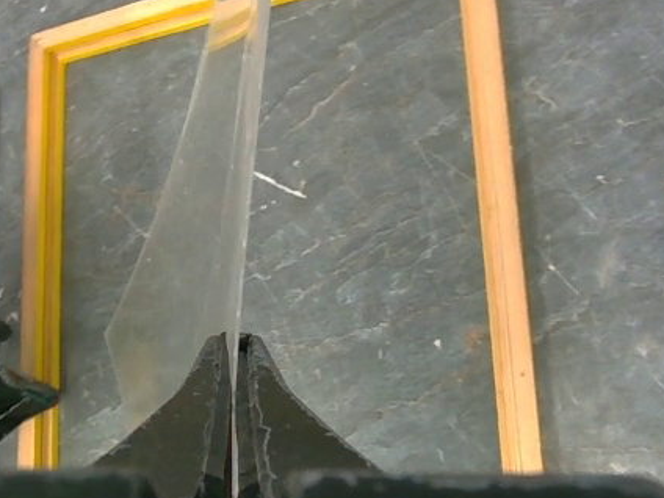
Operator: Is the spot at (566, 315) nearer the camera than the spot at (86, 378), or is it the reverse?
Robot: spot at (566, 315)
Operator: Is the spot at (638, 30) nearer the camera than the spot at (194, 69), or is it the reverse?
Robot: spot at (638, 30)
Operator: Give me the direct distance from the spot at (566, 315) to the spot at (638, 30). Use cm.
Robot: 15.8
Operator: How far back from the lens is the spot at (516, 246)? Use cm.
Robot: 38.0
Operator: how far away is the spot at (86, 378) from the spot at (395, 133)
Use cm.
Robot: 26.5
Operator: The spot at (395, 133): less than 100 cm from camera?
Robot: Yes
